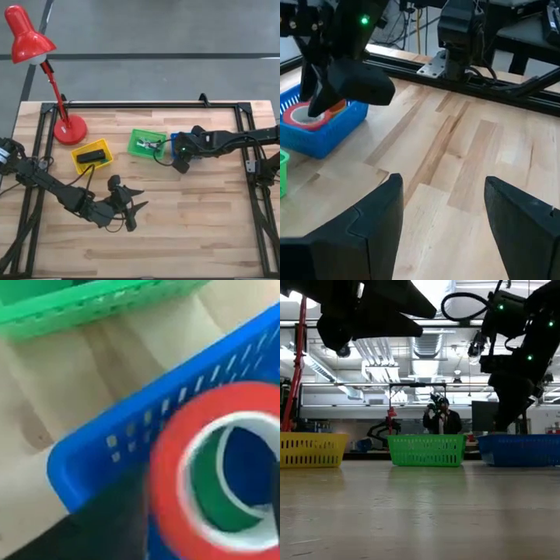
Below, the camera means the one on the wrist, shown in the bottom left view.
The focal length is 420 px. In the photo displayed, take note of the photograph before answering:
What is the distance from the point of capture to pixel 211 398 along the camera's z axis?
0.112 meters

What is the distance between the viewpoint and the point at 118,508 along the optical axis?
0.079 m

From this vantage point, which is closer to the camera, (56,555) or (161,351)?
(56,555)

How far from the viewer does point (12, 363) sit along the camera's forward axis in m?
0.179

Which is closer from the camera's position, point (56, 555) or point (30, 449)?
point (56, 555)

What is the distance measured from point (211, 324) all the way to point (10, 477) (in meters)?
0.107

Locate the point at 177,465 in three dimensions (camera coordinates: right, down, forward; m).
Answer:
(0.010, 0.012, 0.110)

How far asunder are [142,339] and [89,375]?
2.8cm

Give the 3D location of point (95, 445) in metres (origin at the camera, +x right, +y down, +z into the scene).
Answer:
(-0.010, 0.006, 0.103)

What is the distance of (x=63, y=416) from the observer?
0.585ft

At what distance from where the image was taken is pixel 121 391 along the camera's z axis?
182 millimetres

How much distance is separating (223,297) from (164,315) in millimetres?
29

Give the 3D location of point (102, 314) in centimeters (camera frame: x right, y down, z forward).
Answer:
(-1.5, -4.3, 17.6)

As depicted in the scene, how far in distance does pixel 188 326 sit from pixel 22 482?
0.097 meters

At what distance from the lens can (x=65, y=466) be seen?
9.8cm

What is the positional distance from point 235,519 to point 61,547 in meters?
0.066

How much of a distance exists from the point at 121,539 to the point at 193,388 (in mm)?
54

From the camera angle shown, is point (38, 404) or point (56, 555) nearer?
point (56, 555)

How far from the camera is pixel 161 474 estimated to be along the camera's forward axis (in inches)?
4.31

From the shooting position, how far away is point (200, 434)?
11.1cm

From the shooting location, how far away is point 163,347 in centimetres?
18.7
